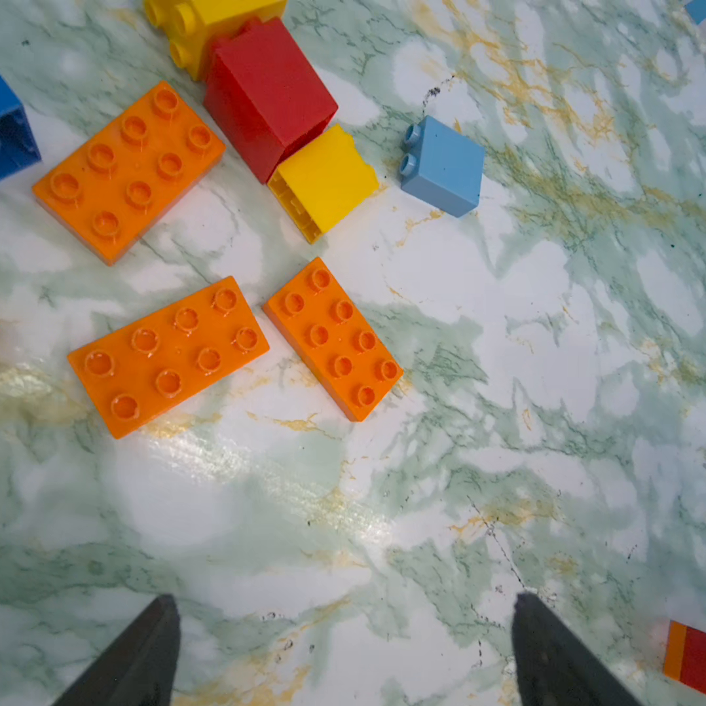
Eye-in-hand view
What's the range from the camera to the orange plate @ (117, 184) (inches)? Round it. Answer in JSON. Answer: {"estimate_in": 6}
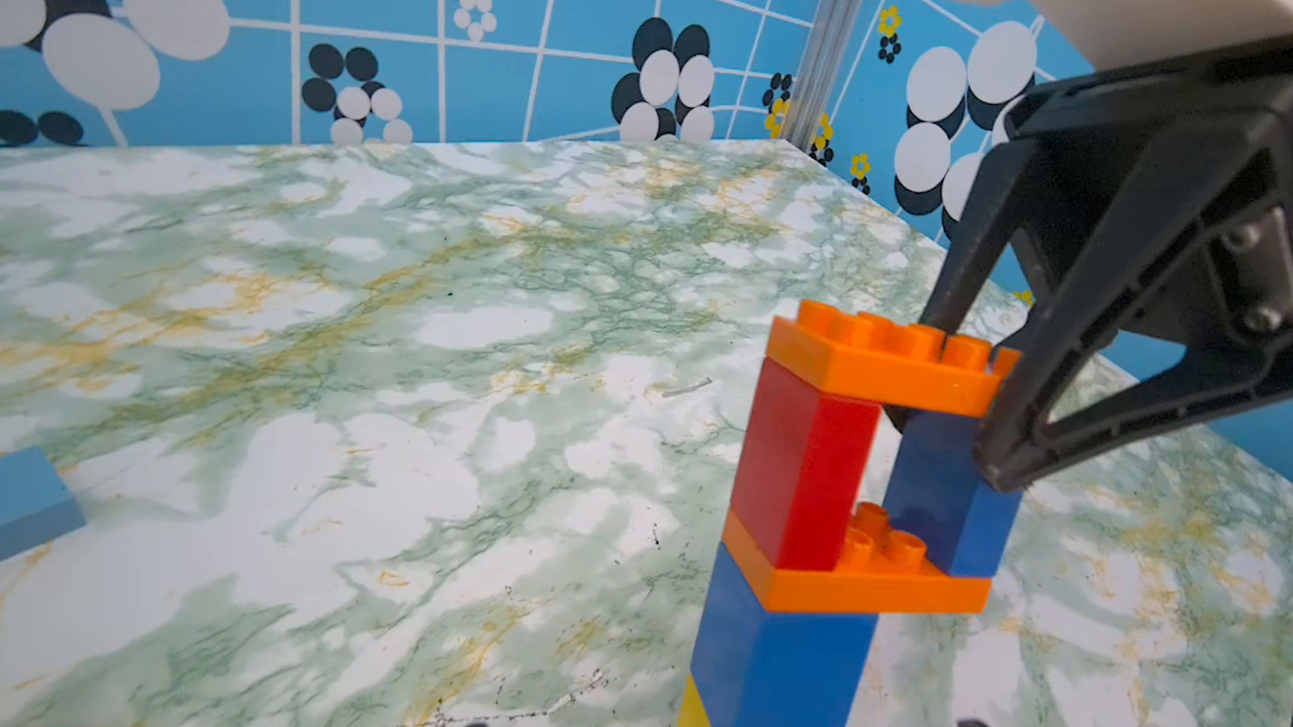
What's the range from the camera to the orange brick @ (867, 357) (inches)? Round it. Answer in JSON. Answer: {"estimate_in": 5}
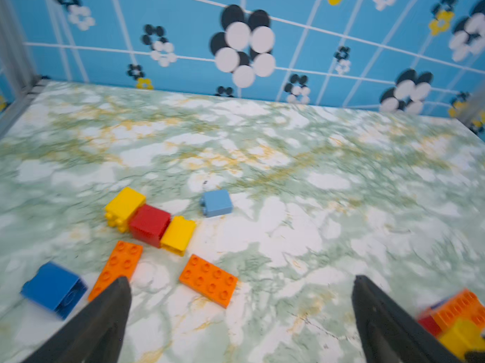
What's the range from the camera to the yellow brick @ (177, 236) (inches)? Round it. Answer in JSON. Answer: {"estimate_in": 12}
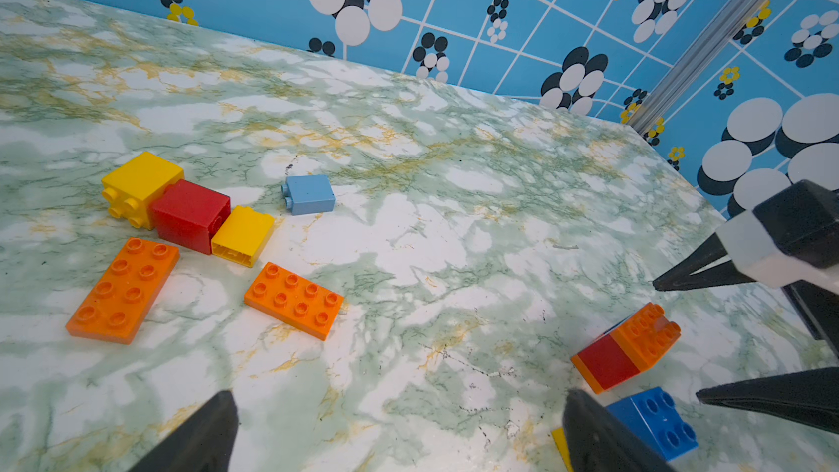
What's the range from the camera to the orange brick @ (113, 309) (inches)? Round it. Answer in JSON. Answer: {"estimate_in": 8}
